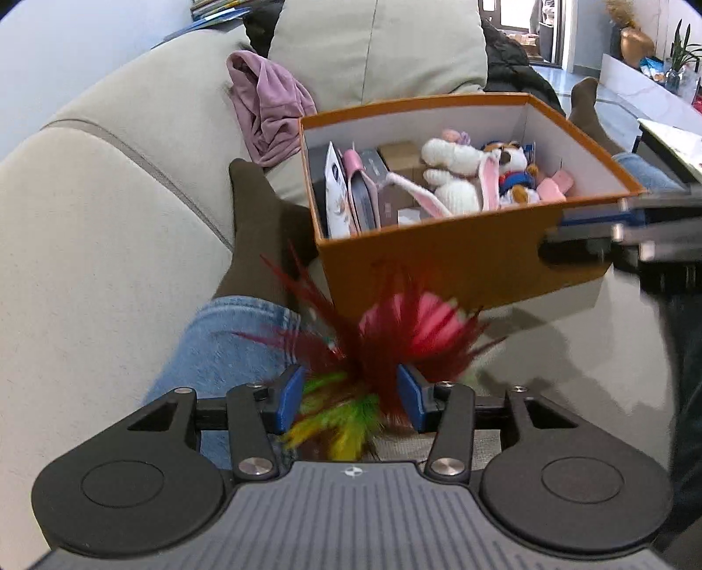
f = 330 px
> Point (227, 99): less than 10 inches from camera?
no
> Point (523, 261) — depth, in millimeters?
231 millimeters
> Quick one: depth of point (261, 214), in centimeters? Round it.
38 centimeters
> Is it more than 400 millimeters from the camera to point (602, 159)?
no
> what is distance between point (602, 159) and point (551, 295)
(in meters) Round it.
0.15 meters
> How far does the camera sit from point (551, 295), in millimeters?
286 millimeters
